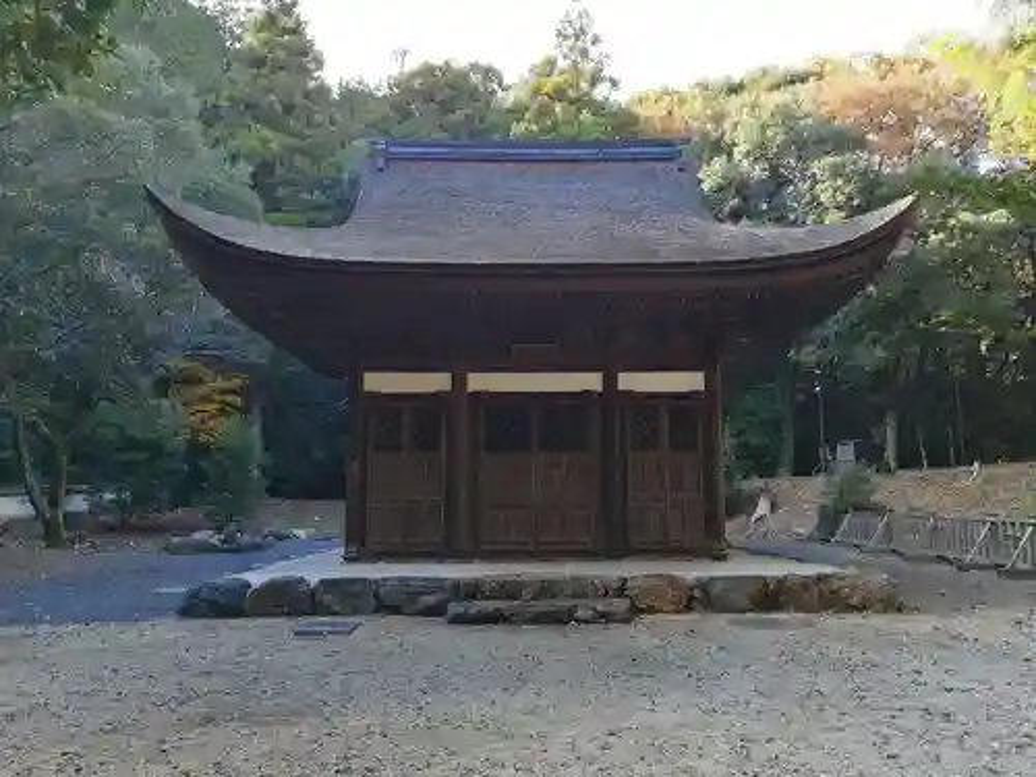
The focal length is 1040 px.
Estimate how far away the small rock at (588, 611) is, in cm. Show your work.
Opposite edges: (572, 618), (603, 618)
Real size: about 26.5 cm
Size in pixels = 603 - 572 = 31 px
Depth = focal length * real size / size in pixels = 1040 * 26.5 / 31 = 889.0 cm
